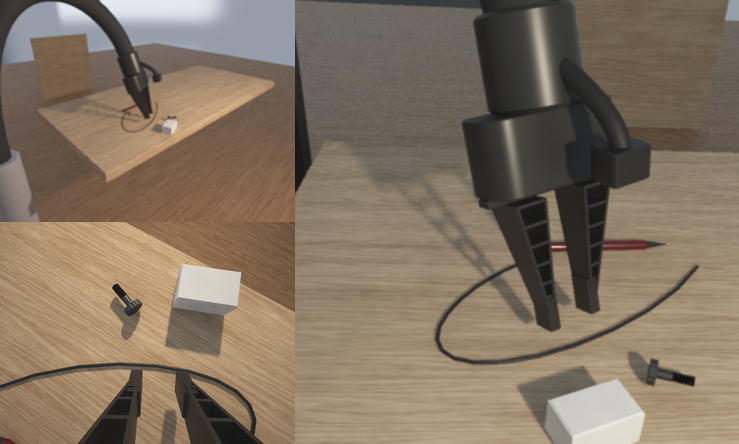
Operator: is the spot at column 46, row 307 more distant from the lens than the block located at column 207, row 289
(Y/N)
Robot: Y
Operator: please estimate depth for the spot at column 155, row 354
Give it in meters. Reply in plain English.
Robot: The camera sees the spot at column 155, row 354 at a depth of 0.15 meters.
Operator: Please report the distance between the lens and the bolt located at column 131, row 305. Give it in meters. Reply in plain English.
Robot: The bolt located at column 131, row 305 is at a depth of 0.14 meters.
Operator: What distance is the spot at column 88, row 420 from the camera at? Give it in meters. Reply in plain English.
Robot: Along the camera's viewing axis, the spot at column 88, row 420 is 0.14 meters out.
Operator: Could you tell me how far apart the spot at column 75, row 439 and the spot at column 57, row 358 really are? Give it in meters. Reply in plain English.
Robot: Between the spot at column 75, row 439 and the spot at column 57, row 358, the distance is 0.08 meters.
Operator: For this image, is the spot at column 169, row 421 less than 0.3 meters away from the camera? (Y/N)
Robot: Y
